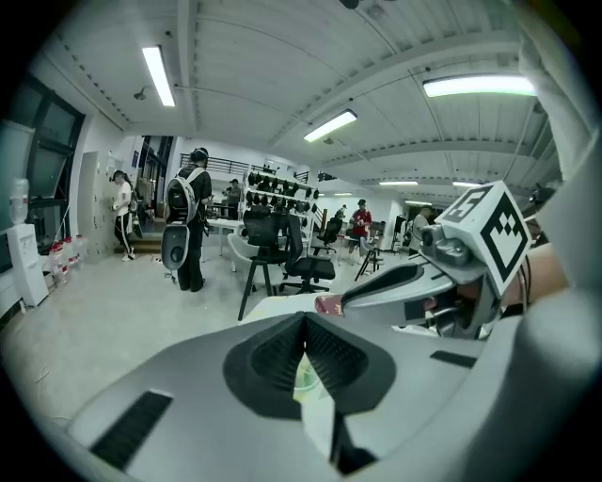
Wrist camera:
pixel <285, 205> camera range	3.5 m
pixel <263, 143> depth from viewpoint	3.2 m
Euclidean pixel <352, 316>–pixel <263, 143>	4.2 m
more distant of pixel <341, 163> / pixel <352, 316>	pixel <341, 163>
proximity winner pixel <358, 140> vs pixel <316, 267>	pixel <316, 267>
viewer distance to pixel <277, 247>	2.2 m
